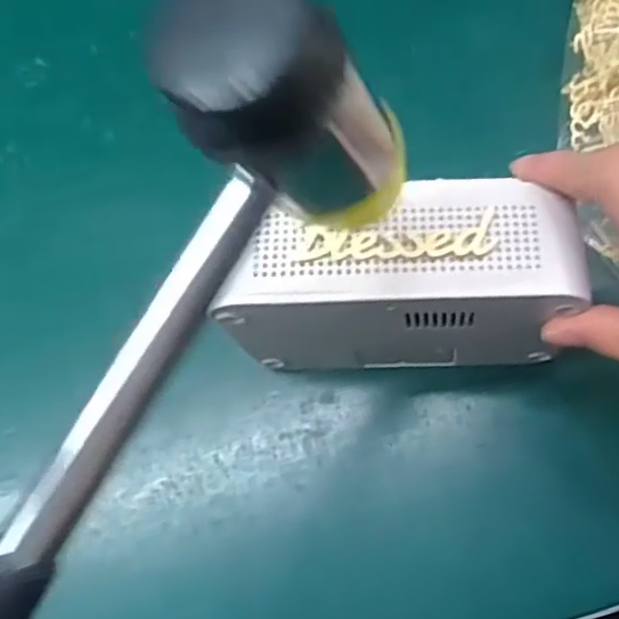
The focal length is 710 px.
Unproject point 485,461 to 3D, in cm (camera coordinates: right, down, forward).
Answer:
(7.6, 6.5, 30.4)

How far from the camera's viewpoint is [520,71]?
13.26 inches

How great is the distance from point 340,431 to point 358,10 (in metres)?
0.224

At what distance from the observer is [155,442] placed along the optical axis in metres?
0.323

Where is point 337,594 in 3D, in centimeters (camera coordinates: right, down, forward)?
(1.3, 11.3, 29.7)

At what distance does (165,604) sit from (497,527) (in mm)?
137

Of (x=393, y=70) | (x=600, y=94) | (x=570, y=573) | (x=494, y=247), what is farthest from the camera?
(x=393, y=70)

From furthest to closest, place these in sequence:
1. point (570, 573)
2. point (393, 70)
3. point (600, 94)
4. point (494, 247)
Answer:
point (393, 70)
point (600, 94)
point (570, 573)
point (494, 247)

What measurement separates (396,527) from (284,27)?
23.5 cm

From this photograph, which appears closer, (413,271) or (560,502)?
(413,271)

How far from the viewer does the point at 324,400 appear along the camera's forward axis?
1.042ft

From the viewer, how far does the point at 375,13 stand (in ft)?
1.216

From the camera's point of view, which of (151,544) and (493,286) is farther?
(151,544)

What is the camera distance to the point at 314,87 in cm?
12.3

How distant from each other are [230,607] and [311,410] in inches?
3.22

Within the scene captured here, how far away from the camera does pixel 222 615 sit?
11.83 inches

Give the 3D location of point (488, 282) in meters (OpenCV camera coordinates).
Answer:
(0.057, -0.009, 0.220)

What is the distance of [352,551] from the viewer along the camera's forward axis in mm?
301

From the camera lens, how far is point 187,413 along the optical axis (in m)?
0.324

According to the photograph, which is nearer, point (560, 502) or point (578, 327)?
point (578, 327)

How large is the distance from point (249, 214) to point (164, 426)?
189mm

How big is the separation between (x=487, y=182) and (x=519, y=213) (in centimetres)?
1.8

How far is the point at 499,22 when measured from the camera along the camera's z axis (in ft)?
1.132
